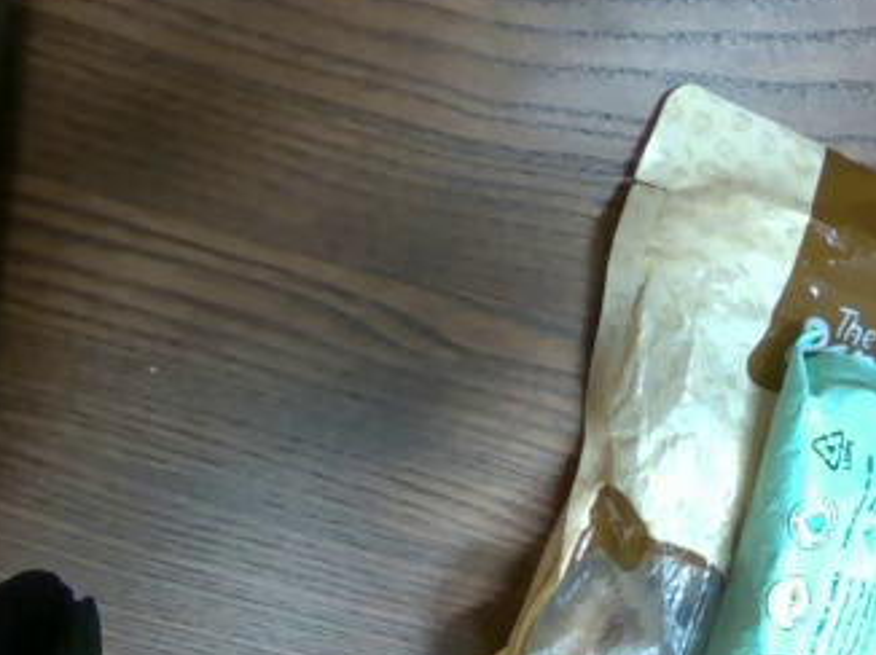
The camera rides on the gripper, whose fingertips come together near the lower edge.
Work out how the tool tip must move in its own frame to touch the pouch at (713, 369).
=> right 5.2cm, then down 3.2cm, then forward 11.3cm
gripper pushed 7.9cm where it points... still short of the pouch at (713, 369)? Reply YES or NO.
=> YES
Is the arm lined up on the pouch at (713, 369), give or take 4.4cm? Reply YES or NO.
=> NO
